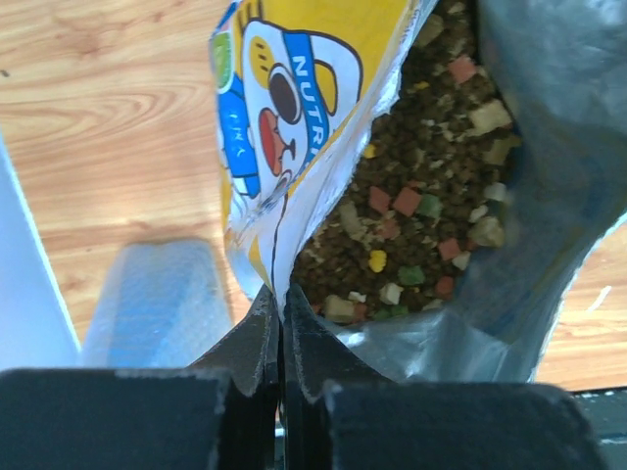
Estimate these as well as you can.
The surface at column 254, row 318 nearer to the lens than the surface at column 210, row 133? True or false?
True
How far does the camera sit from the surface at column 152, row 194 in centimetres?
40 cm
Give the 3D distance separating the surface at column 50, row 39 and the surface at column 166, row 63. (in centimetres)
10 cm
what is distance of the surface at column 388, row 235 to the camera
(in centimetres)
27 cm
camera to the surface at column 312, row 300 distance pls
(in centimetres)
28 cm
